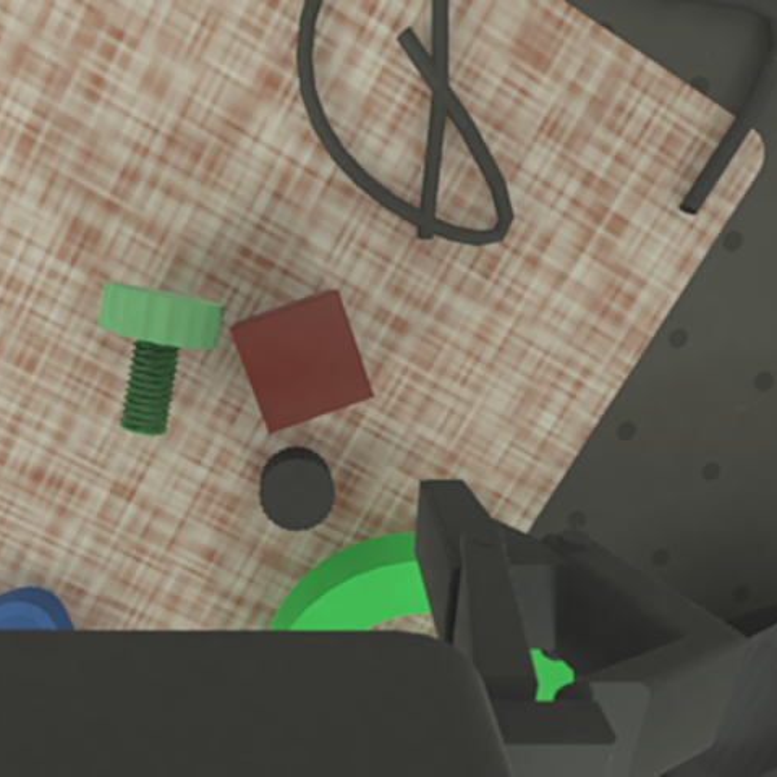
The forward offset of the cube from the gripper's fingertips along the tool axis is 6cm.
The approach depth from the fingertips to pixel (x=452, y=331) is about 10cm.
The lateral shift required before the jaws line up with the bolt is 2cm to the left.
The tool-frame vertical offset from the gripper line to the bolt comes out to 1cm up.
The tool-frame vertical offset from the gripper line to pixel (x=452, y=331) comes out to 1cm up.
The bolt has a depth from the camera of 19cm.
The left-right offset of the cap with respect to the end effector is 2cm to the right.
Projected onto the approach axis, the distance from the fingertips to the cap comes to 7cm.
